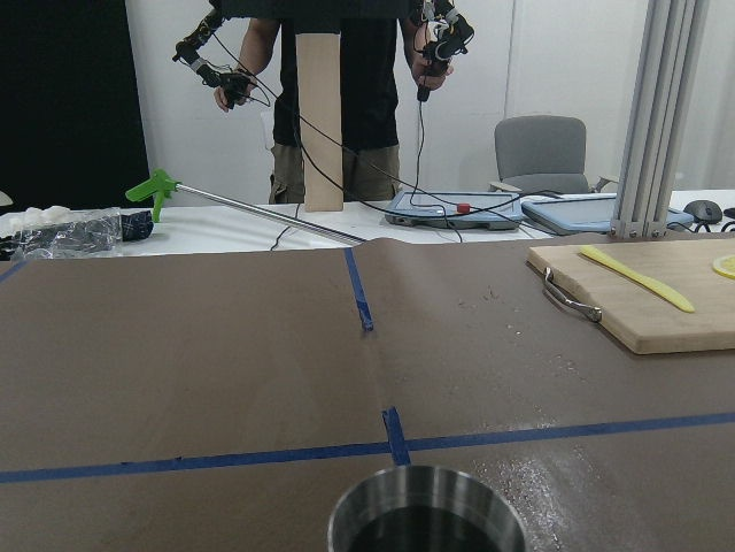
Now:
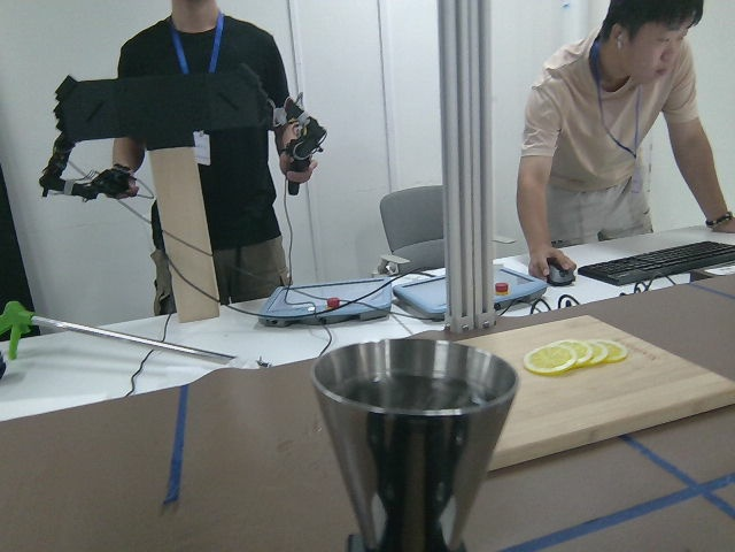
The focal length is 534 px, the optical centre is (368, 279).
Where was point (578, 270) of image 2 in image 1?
[724, 212]
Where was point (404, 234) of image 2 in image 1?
[517, 162]
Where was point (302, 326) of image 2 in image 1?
[429, 228]
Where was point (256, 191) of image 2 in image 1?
[381, 95]
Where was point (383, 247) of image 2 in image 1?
[490, 175]
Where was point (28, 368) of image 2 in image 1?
[171, 231]
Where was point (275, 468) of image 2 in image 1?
[462, 319]
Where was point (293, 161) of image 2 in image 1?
[430, 64]
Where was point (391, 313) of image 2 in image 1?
[519, 227]
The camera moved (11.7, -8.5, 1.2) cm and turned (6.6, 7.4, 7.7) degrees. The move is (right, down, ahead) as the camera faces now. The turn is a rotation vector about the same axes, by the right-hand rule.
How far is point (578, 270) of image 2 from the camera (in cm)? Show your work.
Same point in image 1: (724, 212)
Lens distortion: small
With the camera's turn undone = (724, 212) rotated by (-6.6, -7.4, -7.7) degrees = (622, 238)
Shift in x = 622 − 578 = 44 px
Pixels from centre = 622 − 368 = 254 px
Depth = (focal length × move right − pixels from centre × move ahead) / shift = (534 × 11.7 − 254 × 1.2) / 44 = (6247.8 − 304.8) / 44 = 5943 / 44 = 135.1 cm
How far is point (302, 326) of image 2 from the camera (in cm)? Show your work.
Same point in image 1: (429, 228)
Lens distortion: small
With the camera's turn undone = (429, 228) rotated by (-6.6, -7.4, -7.7) degrees = (357, 287)
Shift in x = 357 − 302 = 55 px
Pixels from centre = 357 − 368 = -11 px
Depth = (focal length × move right − pixels from centre × move ahead) / shift = (534 × 11.7 − (-11) × 1.2) / 55 = (6247.8 − (-13.2)) / 55 = 6261 / 55 = 113.8 cm
